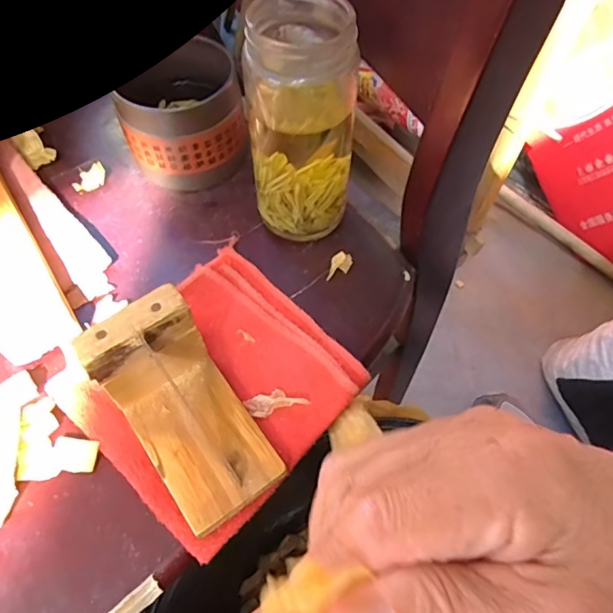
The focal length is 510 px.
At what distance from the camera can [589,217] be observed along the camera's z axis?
0.868 meters

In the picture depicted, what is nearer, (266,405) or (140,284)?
(266,405)

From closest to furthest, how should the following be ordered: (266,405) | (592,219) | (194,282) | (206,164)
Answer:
(266,405), (194,282), (206,164), (592,219)

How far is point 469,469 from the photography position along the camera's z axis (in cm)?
13.1

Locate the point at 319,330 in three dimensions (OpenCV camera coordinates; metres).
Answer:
(0.009, 0.017, 0.347)

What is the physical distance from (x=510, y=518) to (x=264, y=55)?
10.09 inches

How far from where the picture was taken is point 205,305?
0.353 m

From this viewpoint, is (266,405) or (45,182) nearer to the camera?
(266,405)

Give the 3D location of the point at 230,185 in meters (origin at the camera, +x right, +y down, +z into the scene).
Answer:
(-0.065, -0.103, 0.436)

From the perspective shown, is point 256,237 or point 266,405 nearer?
point 266,405

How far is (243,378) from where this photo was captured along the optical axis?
0.326 meters

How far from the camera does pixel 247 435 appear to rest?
0.960 feet

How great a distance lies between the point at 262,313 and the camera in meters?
0.352

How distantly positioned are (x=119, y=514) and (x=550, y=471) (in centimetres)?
24.7

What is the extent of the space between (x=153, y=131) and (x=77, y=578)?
0.973 ft

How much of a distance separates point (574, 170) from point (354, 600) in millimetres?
911

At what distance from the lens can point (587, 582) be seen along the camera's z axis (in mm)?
125

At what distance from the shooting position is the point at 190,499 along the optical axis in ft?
0.901

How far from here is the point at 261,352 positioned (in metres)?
0.337

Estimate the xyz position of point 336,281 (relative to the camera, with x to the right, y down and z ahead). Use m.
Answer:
(0.022, -0.019, 0.375)

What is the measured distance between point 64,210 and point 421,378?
594 millimetres

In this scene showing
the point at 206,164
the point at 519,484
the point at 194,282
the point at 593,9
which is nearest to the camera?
the point at 519,484

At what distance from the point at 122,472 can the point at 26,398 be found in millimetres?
84
